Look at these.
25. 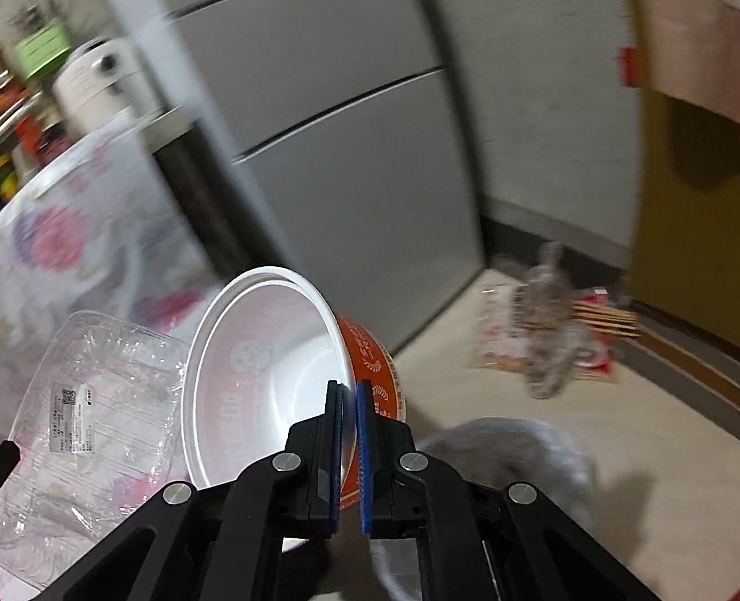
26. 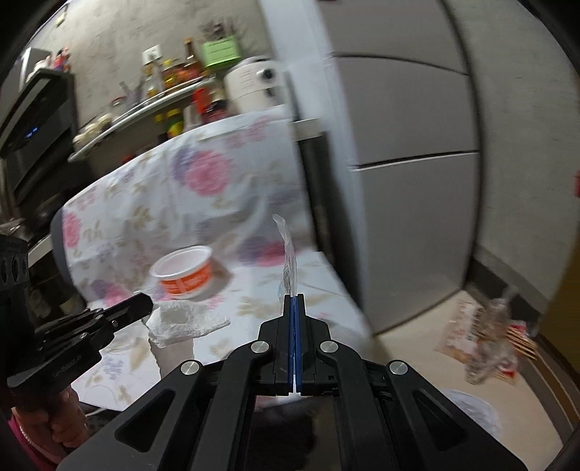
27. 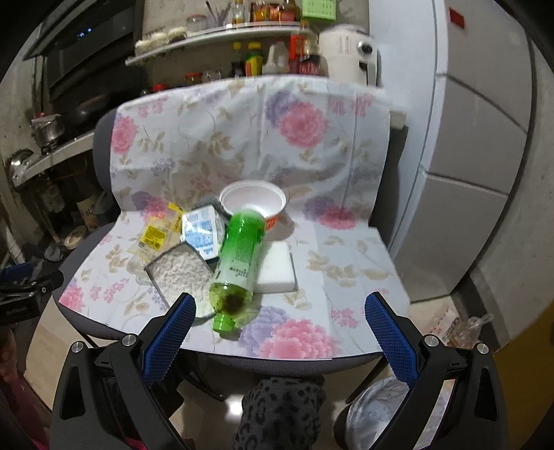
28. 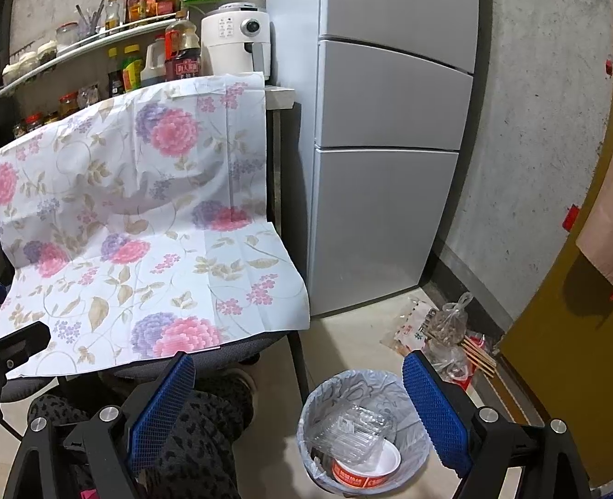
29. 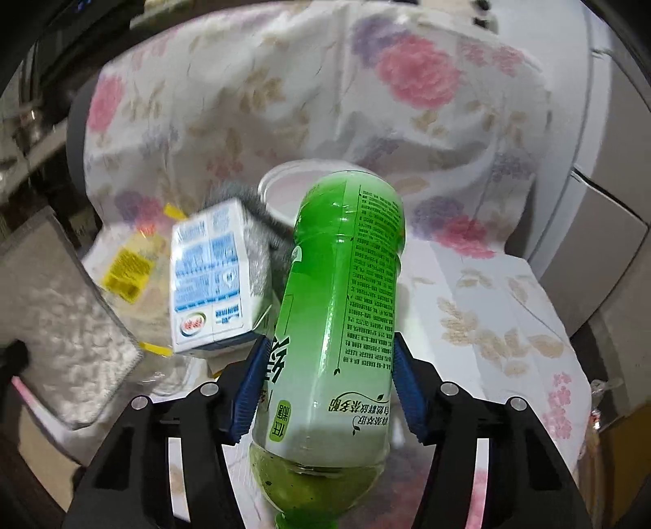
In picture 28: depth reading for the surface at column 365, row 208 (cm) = 77.4
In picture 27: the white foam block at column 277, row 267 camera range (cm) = 35.9
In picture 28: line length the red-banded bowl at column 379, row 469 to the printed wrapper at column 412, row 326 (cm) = 57.6
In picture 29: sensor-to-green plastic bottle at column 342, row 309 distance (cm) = 10.0
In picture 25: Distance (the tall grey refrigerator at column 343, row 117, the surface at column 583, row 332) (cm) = 64.5
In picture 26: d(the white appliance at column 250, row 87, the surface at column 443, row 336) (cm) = 109.5
